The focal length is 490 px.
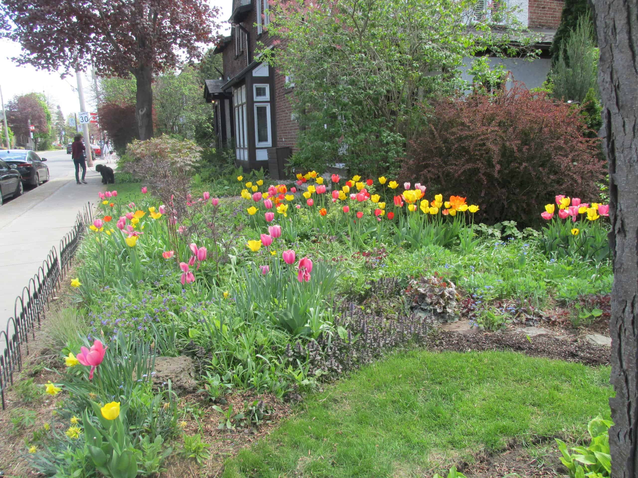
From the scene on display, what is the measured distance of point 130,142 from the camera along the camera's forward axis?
88.9 ft

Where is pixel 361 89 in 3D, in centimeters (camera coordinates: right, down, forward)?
(75, -264, 865)

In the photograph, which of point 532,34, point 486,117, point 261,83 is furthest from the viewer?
point 261,83

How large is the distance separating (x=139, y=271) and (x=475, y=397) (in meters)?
3.16

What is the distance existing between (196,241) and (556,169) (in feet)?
14.5

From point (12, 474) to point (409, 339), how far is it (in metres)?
2.52

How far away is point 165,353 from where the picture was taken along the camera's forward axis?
336 cm

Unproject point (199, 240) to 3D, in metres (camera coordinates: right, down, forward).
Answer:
(-1.21, 0.01, 4.93)

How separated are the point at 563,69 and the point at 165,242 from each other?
955 cm

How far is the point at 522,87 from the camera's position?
37.7ft

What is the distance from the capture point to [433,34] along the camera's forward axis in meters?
8.70

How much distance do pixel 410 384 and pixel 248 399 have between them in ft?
3.26

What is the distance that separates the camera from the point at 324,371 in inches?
126

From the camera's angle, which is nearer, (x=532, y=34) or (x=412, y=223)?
(x=412, y=223)

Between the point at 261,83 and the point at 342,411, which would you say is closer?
the point at 342,411

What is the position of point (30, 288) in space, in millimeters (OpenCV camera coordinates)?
(-3301, 571, 5598)

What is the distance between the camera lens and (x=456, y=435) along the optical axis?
2494 millimetres

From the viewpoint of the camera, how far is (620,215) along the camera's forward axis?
1408 mm

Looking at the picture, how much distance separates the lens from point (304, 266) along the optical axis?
3148mm

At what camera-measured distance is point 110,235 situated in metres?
5.42

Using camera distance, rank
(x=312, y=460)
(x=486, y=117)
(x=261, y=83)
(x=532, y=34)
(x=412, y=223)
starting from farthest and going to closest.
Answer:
(x=261, y=83), (x=532, y=34), (x=486, y=117), (x=412, y=223), (x=312, y=460)

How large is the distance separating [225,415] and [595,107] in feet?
30.4

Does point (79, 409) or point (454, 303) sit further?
point (454, 303)
